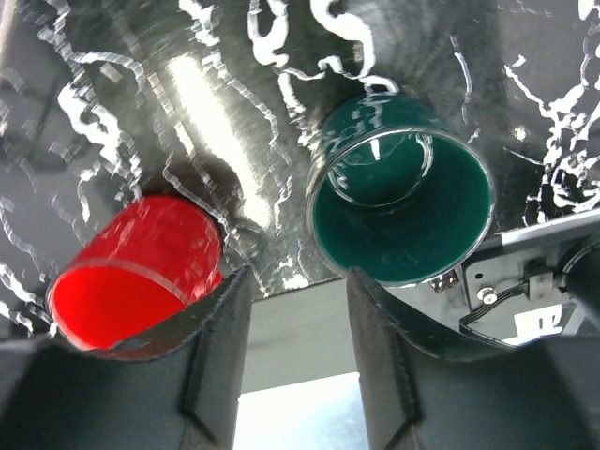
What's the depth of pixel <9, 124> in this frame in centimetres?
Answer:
24.2 cm
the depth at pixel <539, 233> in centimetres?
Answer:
27.8 cm
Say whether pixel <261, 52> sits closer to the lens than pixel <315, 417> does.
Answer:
yes
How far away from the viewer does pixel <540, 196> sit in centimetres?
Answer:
26.1 cm
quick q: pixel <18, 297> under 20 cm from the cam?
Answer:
no
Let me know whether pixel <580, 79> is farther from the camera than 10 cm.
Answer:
yes
